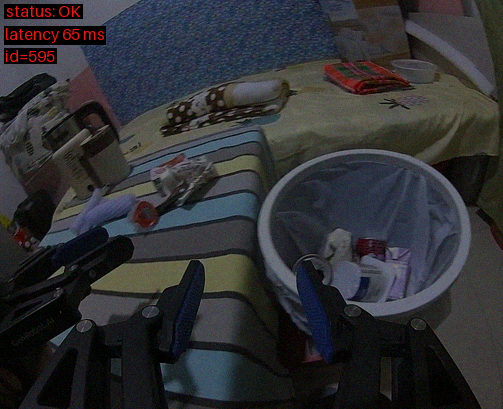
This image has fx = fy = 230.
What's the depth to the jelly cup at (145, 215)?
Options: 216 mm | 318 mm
318 mm
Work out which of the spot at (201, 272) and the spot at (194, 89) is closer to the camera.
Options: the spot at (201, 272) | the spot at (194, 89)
the spot at (201, 272)
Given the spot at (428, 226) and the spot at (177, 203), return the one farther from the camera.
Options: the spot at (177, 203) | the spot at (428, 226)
the spot at (177, 203)
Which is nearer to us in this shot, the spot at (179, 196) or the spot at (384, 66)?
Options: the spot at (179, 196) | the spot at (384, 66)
the spot at (179, 196)
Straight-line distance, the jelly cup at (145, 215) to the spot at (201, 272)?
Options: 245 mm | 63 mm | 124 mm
245 mm
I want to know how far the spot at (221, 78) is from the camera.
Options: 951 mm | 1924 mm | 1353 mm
1353 mm
